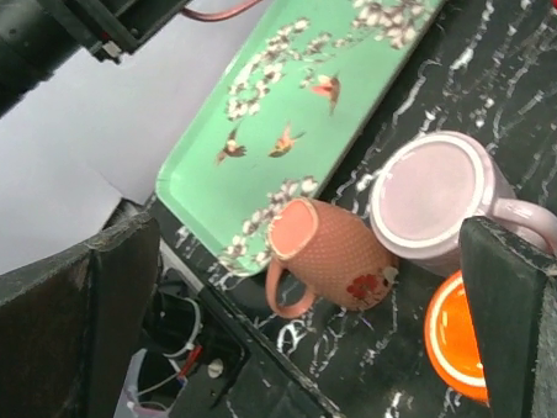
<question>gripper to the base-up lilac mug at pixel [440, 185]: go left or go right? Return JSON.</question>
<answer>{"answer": "right"}</answer>
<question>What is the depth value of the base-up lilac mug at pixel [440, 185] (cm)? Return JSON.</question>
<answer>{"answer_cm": 38.9}</answer>
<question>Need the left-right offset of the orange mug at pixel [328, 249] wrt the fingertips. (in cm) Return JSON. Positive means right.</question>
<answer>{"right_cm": 0.4}</answer>
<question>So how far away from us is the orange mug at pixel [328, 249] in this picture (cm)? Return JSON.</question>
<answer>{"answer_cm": 42.4}</answer>
